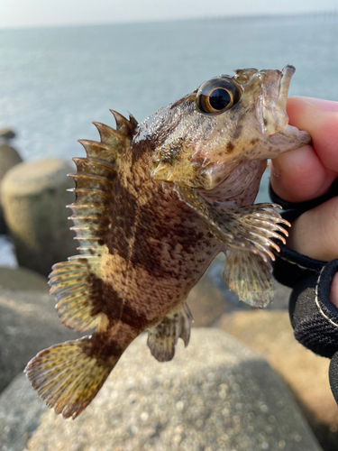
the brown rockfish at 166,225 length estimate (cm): 13.0
